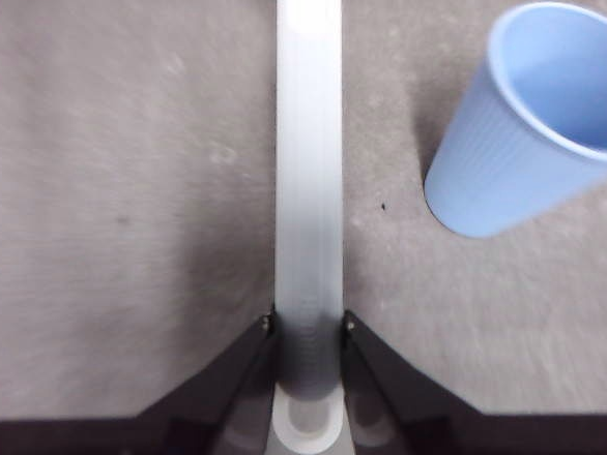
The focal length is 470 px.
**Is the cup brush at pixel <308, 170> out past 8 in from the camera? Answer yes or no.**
no

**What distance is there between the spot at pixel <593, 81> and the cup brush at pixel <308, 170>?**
approximately 186 mm

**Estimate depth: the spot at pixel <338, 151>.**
approximately 119 mm

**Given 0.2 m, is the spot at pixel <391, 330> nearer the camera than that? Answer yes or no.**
no

